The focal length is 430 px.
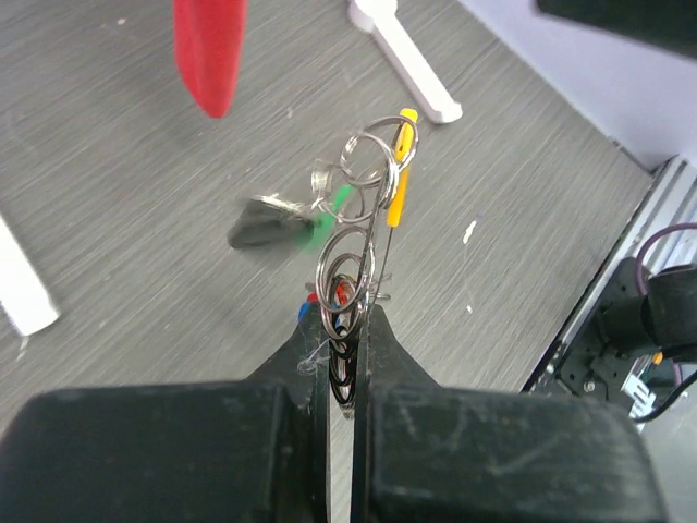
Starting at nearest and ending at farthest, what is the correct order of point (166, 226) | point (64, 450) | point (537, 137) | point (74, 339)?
point (64, 450), point (74, 339), point (166, 226), point (537, 137)

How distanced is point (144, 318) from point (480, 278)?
1.140ft

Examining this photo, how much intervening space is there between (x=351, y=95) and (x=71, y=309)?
373 millimetres

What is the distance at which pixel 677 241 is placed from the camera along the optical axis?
1.853ft

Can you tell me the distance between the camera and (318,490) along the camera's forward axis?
68 millimetres

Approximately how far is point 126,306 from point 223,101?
8.01 inches

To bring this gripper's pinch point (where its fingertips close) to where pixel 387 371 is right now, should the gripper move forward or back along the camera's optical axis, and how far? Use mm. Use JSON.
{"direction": "back", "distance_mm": 63}

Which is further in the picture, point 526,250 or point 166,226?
point 526,250

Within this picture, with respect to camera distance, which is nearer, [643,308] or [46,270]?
[46,270]

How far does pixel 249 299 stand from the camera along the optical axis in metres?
0.410

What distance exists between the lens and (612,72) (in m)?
0.587

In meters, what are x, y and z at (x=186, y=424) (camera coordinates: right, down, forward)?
(-0.012, 0.012, 0.032)

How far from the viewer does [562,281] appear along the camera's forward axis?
0.503 meters

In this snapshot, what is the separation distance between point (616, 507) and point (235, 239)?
41.8 centimetres

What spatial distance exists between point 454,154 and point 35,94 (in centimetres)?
45.4

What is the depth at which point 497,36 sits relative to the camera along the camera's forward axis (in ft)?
1.977

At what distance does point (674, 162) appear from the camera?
0.608m

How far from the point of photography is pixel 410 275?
45.8cm

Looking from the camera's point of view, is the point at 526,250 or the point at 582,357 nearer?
the point at 582,357

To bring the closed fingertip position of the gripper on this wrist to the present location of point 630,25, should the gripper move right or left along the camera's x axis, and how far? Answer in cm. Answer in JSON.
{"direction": "right", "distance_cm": 8.7}

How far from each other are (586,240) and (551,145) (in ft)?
0.445

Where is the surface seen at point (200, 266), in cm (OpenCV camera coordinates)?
(-14.2, 0.3, 40.8)

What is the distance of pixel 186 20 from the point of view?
9.66 inches

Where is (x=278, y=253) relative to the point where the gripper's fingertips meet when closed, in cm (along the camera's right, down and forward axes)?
(-6.9, -2.7, 28.0)

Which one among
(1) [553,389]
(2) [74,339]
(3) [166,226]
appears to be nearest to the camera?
(2) [74,339]

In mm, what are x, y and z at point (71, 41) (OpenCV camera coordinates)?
(-293, -234, 444)

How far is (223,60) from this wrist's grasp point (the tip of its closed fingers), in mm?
203
